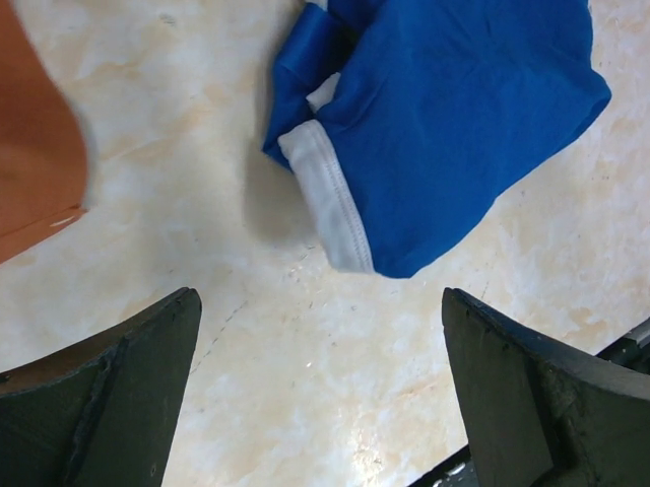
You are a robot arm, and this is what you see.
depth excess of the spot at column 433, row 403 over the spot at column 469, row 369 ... 0.161 meters
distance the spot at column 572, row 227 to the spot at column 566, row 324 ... 0.074 meters
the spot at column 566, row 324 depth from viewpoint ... 0.334 meters
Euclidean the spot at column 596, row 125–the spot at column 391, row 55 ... 0.217 meters
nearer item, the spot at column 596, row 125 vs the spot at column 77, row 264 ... the spot at column 77, row 264
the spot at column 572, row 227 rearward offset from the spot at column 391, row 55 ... 0.141 meters
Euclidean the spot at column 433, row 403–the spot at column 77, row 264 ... 0.222 meters
